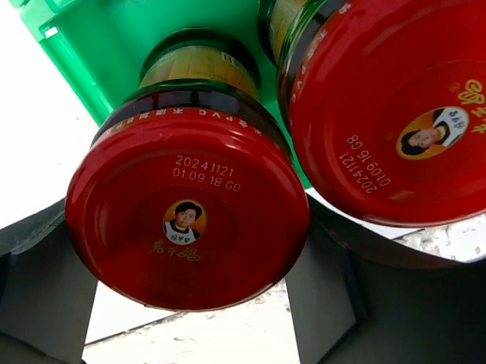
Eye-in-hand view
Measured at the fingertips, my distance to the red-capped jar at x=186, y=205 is 2.2 inches.
